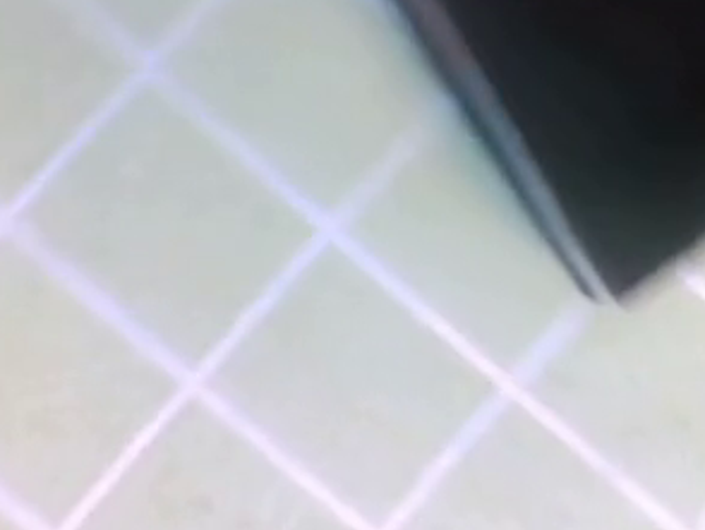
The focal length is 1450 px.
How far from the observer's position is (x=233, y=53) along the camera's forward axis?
0.943 feet

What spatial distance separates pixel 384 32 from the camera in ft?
0.938

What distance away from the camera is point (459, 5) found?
25.4cm

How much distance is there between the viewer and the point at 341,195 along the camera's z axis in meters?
0.289

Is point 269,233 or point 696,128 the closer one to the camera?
point 696,128

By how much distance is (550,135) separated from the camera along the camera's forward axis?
251mm

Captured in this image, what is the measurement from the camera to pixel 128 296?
292 mm

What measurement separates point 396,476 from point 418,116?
2.84 inches

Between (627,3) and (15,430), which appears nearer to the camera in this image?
(627,3)

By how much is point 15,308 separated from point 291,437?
0.059m

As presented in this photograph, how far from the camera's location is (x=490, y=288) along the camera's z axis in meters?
0.290

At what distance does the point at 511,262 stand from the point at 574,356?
0.023 meters

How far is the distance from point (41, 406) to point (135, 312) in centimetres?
2.5

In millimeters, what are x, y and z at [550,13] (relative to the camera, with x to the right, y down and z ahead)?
(34, -44, 251)

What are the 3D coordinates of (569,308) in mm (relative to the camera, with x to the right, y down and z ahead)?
(43, 9, 289)

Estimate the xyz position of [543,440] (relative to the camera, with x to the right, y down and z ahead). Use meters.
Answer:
(0.038, 0.035, 0.292)

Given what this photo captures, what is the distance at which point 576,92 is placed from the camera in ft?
0.821

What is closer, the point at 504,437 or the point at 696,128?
the point at 696,128

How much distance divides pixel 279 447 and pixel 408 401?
27mm

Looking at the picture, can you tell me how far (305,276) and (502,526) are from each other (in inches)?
2.51

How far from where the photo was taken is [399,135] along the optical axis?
288 mm
